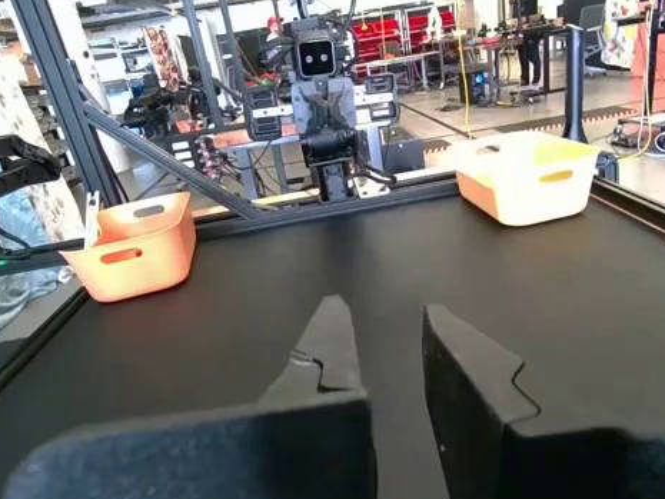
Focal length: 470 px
Question: I wonder if point <393, 442> is further away from the camera than point <534, 210>.
Answer: no

Question: please estimate depth for point <461, 152>
(Unit: meters) Round it.
Answer: about 0.74 m

Question: Is the distance from the camera to point <240, 316> greater than the distance to point <485, 471>?
Answer: yes

Question: How far is point <545, 23> located from point <240, 316>? (Unit: meters) Round it.
Answer: about 4.65 m

Question: distance point <461, 152> and point <393, 442>
(Unit: meters) Round it.
Answer: about 0.55 m

Question: In the actual world, point <534, 210> is how far from point <485, 471>? (Unit: meters) Round it.
Answer: about 0.56 m

Question: I'd like the distance from the camera to point <516, 190>. (Unit: meters) Round it.
Answer: about 0.56 m

Question: How far does point <545, 23> lie from the point of view of this shot? (Unit: meters) Round it.
Answer: about 4.10 m

